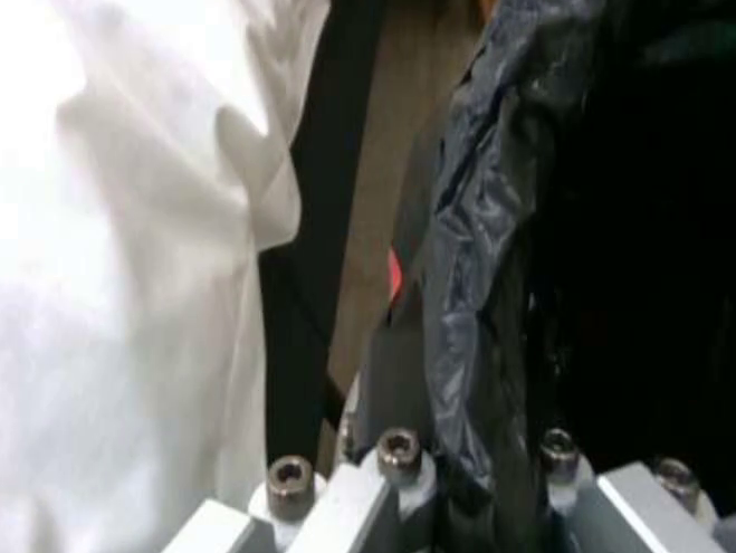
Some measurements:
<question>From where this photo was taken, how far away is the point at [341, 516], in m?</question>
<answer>0.080 metres, roughly.</answer>
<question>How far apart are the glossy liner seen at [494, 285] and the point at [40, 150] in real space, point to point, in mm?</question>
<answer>Somewhere around 152 millimetres.</answer>
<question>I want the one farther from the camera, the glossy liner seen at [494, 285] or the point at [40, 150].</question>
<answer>The point at [40, 150] is the more distant one.</answer>
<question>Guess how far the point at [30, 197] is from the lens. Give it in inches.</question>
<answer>6.7 inches or so.</answer>
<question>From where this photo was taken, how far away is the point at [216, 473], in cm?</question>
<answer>22.8 centimetres from the camera.</answer>
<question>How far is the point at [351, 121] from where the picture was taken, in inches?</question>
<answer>Approximately 23.8 inches.</answer>
